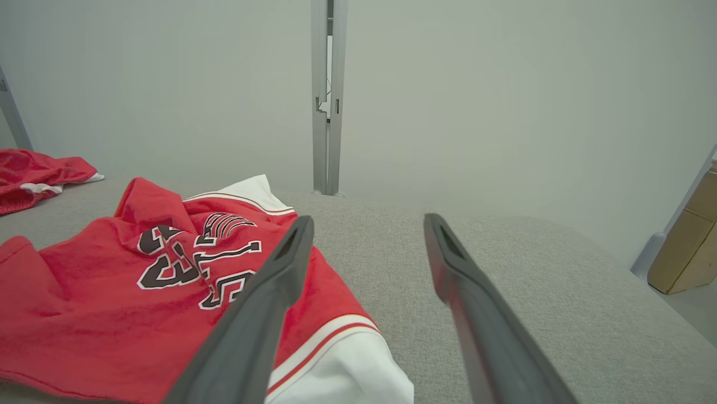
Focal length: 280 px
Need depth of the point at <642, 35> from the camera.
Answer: 58 centimetres
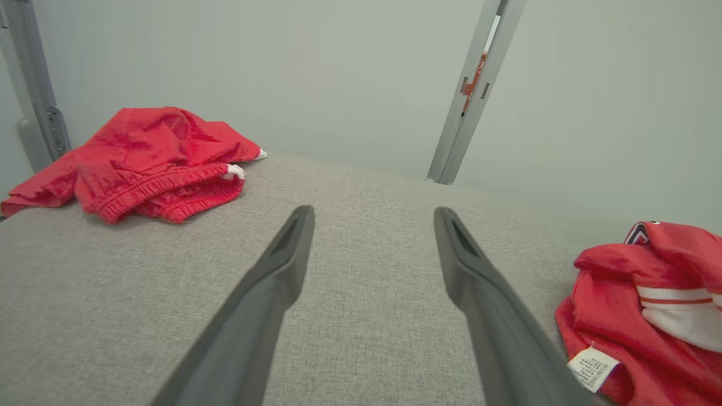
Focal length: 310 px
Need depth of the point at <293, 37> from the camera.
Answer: 65 centimetres
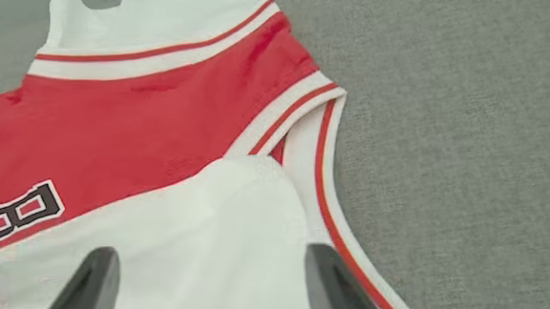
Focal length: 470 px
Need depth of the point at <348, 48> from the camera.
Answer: 26 centimetres
